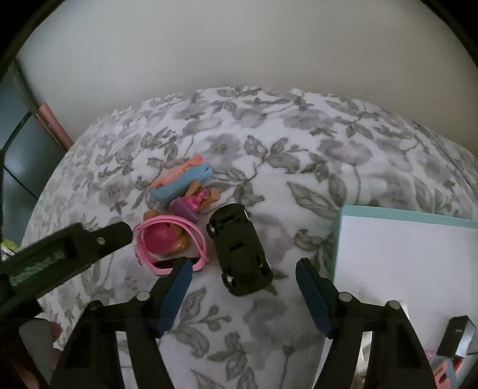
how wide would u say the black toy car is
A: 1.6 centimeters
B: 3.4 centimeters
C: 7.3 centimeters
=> B
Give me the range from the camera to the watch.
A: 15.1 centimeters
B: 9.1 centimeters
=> A
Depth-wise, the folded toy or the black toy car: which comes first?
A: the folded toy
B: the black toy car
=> B
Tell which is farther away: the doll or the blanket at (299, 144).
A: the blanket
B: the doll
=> A
